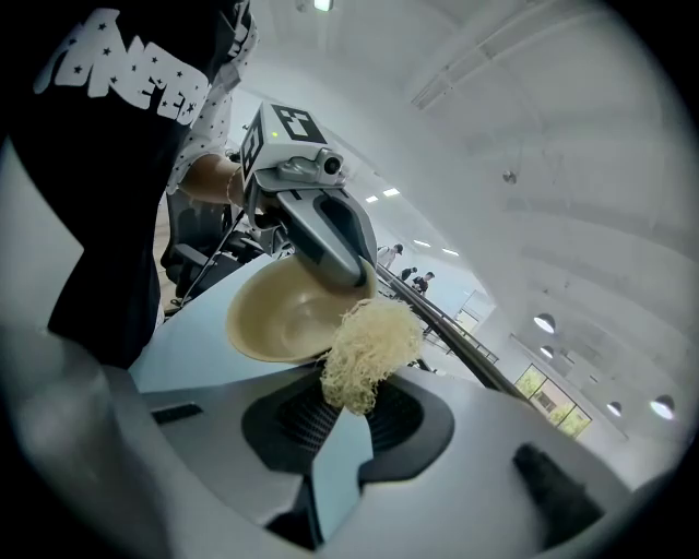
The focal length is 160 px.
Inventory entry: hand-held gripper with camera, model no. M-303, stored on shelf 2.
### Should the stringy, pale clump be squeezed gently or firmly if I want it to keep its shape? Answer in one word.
Gently

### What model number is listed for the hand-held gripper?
M-303

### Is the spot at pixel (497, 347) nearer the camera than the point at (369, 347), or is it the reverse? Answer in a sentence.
The point at (369, 347) is the nearer one.

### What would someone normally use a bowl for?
Holding food or liquids

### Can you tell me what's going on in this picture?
In a bright white room, a person in a dark apron uses a hand-held gripper to hold a bowl, while a pale, stringy clump is held in front of the camera.

